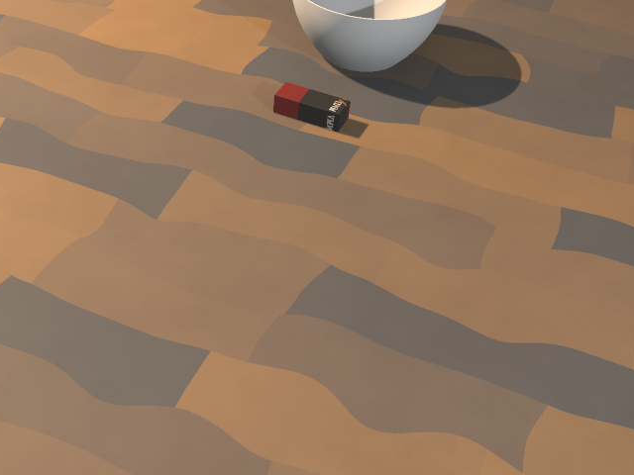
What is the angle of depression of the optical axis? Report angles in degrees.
42 deg.
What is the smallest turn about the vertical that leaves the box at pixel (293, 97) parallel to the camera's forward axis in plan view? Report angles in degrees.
71 deg.
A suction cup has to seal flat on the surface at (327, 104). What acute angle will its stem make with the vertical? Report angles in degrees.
2 deg.
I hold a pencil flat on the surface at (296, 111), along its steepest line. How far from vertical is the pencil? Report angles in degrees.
0 deg.
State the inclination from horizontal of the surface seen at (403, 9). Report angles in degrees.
60 deg.
